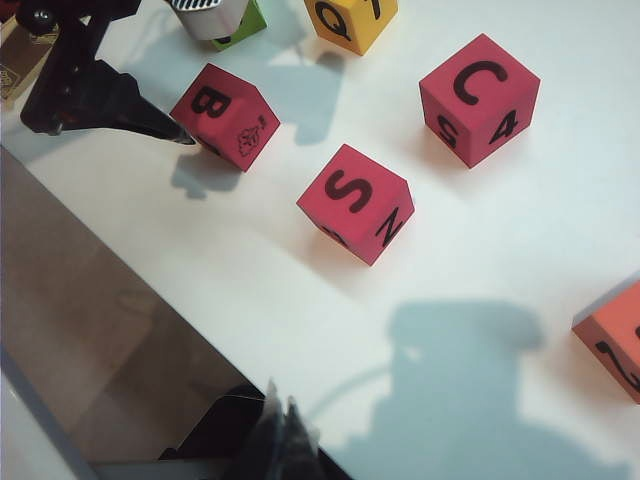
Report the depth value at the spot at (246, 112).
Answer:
336 mm.
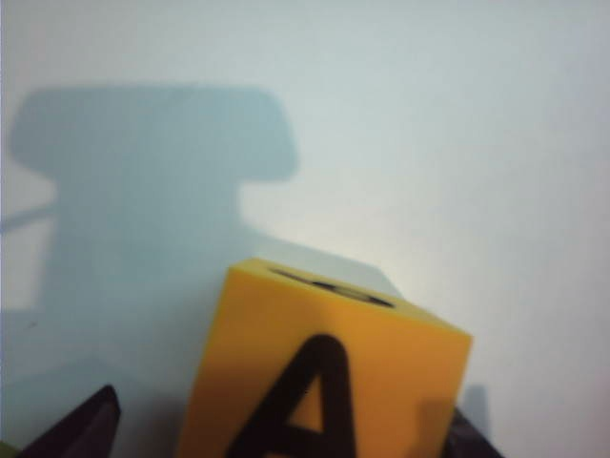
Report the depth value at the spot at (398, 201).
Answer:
136 mm.
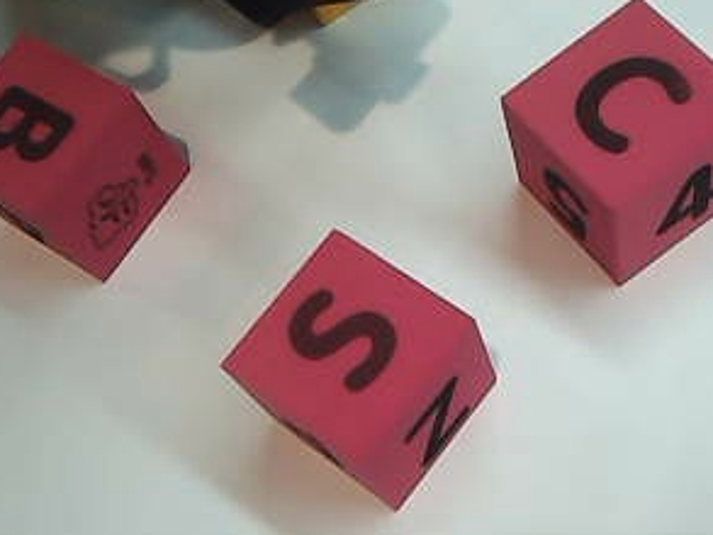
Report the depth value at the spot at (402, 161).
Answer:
376 mm.
